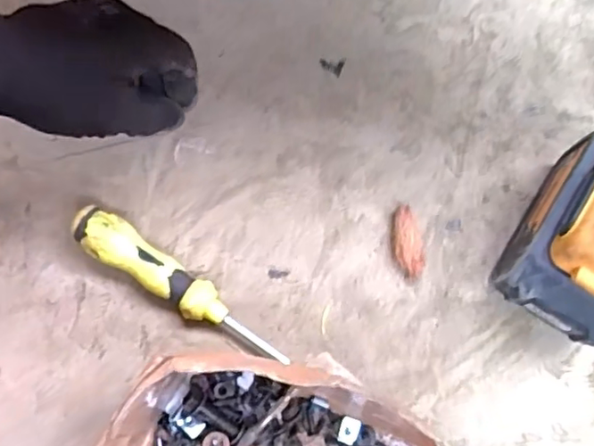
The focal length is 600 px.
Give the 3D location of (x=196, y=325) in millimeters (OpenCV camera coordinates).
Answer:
(-70, 71, 419)

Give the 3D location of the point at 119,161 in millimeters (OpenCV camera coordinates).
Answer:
(-130, -45, 442)

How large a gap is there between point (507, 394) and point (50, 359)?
0.312m

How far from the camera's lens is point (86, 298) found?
421mm

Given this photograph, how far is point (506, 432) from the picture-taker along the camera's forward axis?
1.321 ft

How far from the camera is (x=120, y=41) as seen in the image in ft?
1.104

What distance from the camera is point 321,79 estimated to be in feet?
1.505

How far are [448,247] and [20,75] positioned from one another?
293mm

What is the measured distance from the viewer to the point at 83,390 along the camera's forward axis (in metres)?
0.412

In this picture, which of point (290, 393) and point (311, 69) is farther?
point (311, 69)

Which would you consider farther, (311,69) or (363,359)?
(311,69)

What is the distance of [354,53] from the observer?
0.464 meters

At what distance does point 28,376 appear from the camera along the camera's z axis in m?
0.413

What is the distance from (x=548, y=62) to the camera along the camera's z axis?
462 mm

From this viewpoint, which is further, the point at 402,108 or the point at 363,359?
the point at 402,108

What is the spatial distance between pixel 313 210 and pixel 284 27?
0.149m

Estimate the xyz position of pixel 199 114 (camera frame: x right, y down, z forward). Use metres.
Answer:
(-0.073, -0.081, 0.451)

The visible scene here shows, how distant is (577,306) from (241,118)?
261mm

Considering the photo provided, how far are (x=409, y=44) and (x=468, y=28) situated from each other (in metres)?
0.048

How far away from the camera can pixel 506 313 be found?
41.9cm
